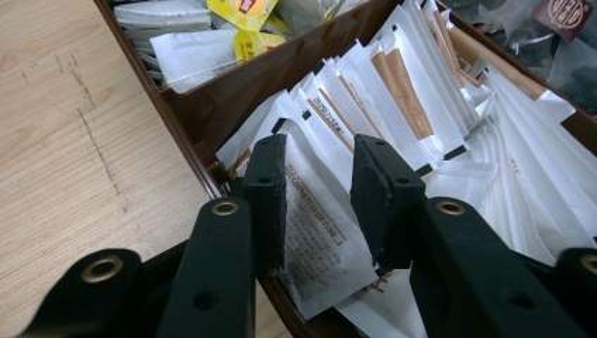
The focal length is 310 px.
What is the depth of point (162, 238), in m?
0.145
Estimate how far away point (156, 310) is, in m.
0.060
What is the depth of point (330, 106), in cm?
12.6
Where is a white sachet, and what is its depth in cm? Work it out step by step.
Position in the image: (196, 55)
Edge pixels: (159, 64), (235, 58)
Size in pixels = sqrt((235 - 159)^2 + (64 - 58)^2) = 76 px
Physical size ≈ 3.2 cm
Depth = focal length * physical size / size in pixels = 310 * 3.2 / 76 = 13.1 cm
